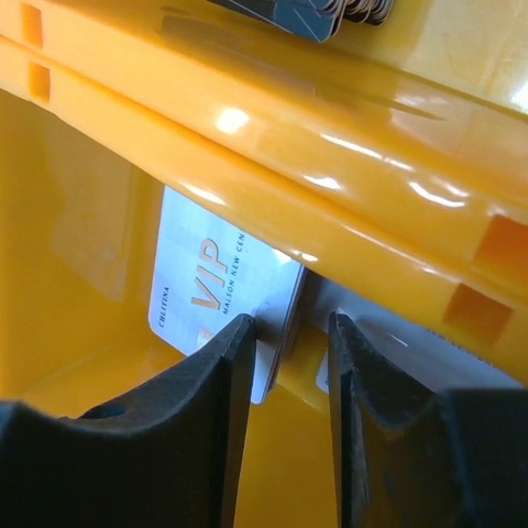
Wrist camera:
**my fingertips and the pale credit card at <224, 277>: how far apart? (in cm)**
approximately 2.5cm

